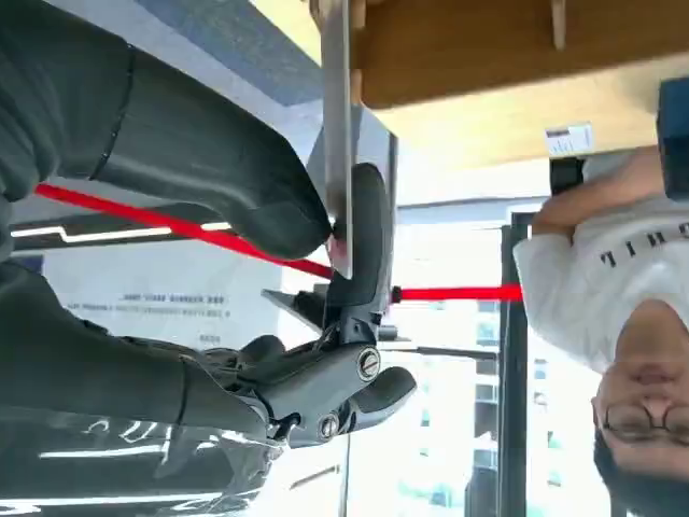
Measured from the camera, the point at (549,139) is 0.58 meters away.
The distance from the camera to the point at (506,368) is 3.27 meters.
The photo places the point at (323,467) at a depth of 3.75 meters.
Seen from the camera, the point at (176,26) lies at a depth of 1.62 meters.
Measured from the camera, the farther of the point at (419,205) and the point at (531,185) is the point at (419,205).
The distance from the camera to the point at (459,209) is 3.51 meters.
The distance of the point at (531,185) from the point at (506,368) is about 1.27 meters.
